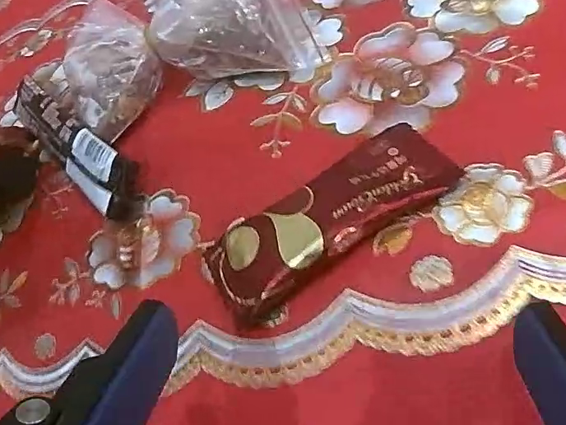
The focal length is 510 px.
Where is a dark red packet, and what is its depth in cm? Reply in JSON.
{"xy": [395, 173], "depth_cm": 16.2}
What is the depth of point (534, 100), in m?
0.171
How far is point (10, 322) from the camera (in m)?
0.176
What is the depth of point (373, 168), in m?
0.164
